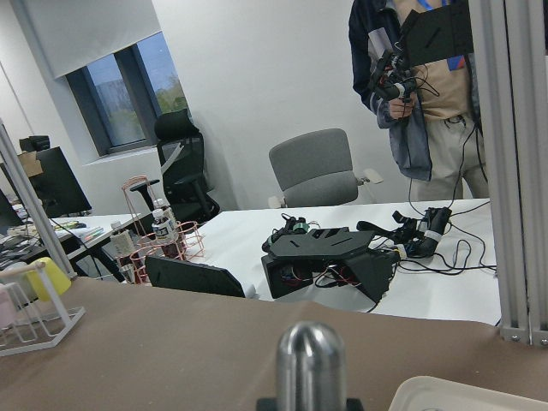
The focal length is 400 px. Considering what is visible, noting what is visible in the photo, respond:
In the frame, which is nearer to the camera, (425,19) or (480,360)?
(480,360)

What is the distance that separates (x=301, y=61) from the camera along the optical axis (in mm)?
2578

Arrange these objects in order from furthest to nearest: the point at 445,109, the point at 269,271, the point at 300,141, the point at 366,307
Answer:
1. the point at 300,141
2. the point at 445,109
3. the point at 269,271
4. the point at 366,307

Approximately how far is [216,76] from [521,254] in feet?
9.139

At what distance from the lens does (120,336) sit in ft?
2.719

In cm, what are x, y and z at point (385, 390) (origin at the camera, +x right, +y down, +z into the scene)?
(14.5, 24.4, 51.6)

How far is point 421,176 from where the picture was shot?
1500mm

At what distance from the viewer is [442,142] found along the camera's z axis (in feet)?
4.762

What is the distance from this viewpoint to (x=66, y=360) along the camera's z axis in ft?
2.633

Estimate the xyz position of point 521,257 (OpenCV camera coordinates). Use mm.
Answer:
(297, 64, 475)

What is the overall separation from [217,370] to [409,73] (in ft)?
3.466

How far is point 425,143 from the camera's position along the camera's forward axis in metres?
1.453

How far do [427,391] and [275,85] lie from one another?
249.4 cm

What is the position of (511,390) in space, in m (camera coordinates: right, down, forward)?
(0.279, 0.220, 0.464)

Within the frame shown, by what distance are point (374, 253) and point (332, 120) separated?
190.2cm

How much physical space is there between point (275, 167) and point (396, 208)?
1.019 m

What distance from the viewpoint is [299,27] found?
8.195 ft

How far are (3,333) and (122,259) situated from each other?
369 millimetres

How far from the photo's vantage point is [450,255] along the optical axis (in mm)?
955

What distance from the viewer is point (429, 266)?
0.939m

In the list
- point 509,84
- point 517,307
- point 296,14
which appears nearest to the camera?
point 509,84

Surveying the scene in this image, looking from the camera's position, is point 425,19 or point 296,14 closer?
point 425,19

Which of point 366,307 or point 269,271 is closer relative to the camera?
point 366,307
